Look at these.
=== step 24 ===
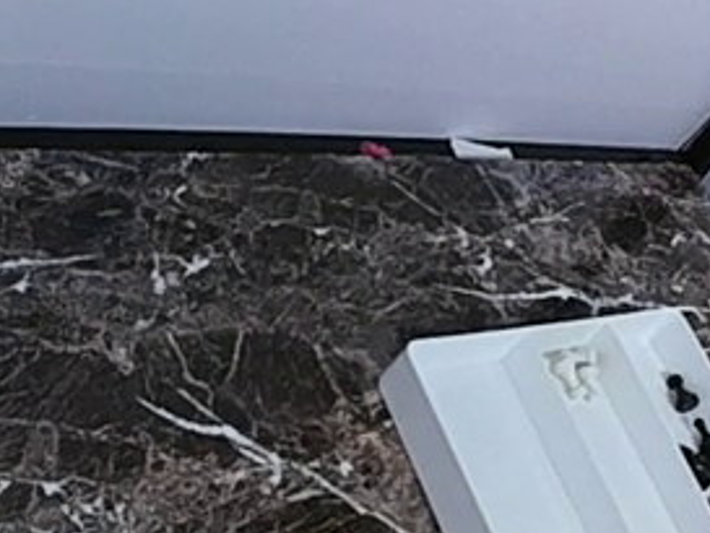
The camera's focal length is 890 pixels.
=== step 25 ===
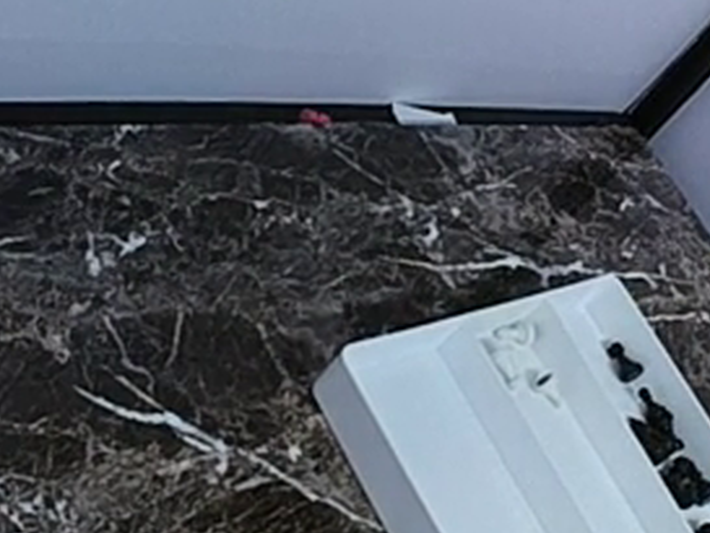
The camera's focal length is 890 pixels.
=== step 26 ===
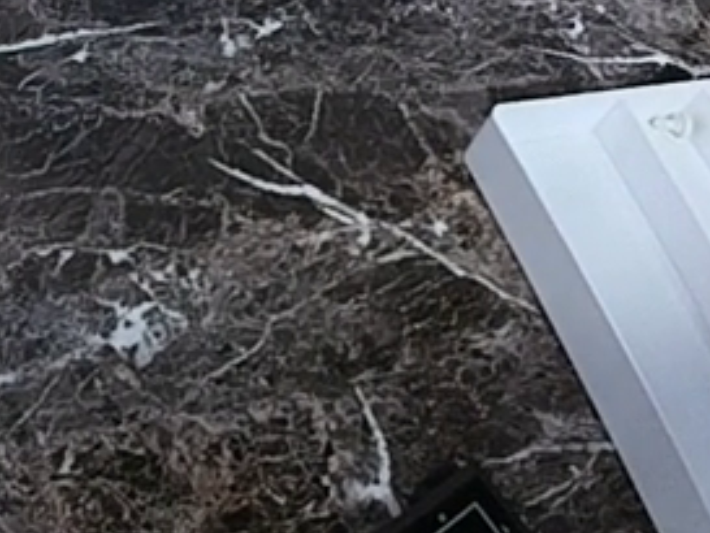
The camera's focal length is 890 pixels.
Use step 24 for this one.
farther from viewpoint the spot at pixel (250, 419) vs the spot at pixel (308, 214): spot at pixel (308, 214)
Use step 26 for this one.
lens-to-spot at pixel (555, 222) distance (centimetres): 41.1
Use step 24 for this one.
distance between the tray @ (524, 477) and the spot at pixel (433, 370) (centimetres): 8.4
